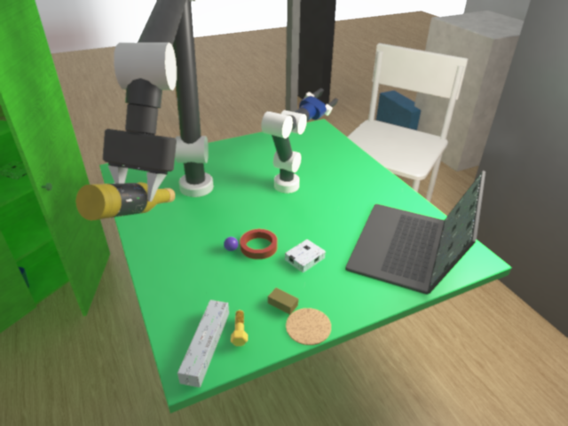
**Which is the more faraway one, the box at [304, 256] or the bottle at [118, 200]?**
box

**Which is the more faraway one, the block at [283, 301] or pixel [312, 97]?**
pixel [312, 97]

**Which is the more faraway one, pixel [128, 89] or pixel [272, 115]?**
pixel [272, 115]

**Which is the more faraway one, pixel [293, 159] or pixel [54, 145]?**
pixel [54, 145]

**Which is the more faraway one, pixel [278, 156] or pixel [406, 287]?**
pixel [278, 156]

**Estimate how far the bottle at [118, 200] lies from the block at [283, 301] in the physical scene. Use m. Leave out the unit.**
0.47

**I want to know how far the box at [304, 256] is from pixel [293, 159]. Use m. Leave out the unit.**
0.35

